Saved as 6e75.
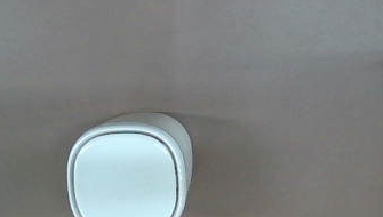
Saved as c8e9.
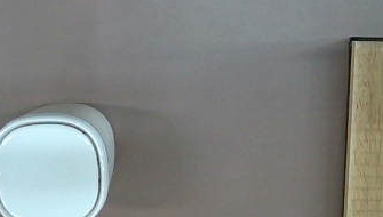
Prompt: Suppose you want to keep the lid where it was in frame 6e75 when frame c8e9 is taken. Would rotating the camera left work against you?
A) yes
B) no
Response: B

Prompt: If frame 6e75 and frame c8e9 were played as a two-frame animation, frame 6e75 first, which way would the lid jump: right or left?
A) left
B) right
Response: A

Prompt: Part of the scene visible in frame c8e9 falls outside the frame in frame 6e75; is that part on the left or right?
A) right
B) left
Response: A

